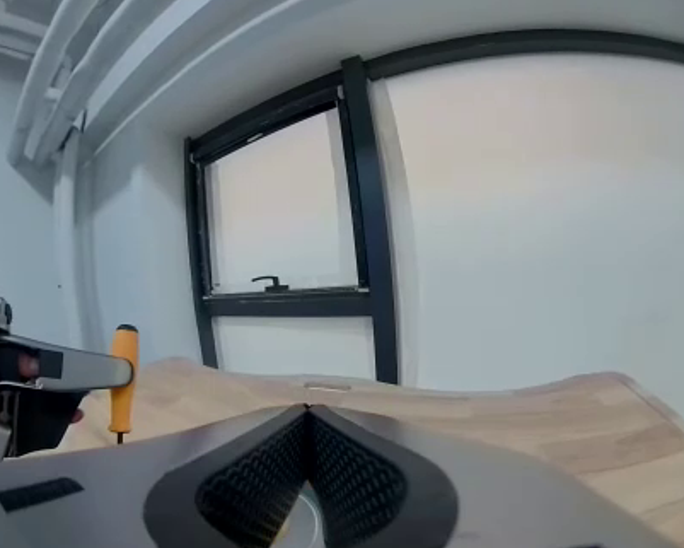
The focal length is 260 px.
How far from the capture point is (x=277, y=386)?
0.577 m

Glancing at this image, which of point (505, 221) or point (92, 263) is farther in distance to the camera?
point (92, 263)

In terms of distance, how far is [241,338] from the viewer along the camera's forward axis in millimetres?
1092

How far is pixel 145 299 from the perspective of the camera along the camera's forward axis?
901 mm

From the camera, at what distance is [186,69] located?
0.749m

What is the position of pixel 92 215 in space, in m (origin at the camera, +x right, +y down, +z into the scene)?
(-1.453, -0.352, 1.105)

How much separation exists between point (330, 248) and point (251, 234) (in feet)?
1.210

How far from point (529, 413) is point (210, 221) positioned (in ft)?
4.284

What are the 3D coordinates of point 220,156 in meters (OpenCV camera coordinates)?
(-0.542, -0.541, 1.036)

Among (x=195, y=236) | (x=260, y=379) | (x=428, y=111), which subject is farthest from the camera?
(x=195, y=236)

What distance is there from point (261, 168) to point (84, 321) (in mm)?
1275

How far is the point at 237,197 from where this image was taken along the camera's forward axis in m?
1.068

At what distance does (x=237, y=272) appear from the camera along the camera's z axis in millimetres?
1098

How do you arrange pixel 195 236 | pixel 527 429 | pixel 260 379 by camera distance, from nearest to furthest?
pixel 527 429 → pixel 260 379 → pixel 195 236

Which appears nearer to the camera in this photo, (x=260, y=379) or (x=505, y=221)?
(x=260, y=379)

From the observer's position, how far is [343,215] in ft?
3.013

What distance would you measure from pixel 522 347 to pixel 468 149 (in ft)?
2.161

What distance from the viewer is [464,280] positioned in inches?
31.39

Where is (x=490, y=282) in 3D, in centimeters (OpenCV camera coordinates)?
(47.1, 2.6, 76.9)

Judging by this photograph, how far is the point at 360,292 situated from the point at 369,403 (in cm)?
42.7

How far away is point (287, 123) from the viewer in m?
0.915

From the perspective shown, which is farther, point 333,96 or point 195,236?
point 195,236

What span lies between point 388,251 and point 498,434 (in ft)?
1.848
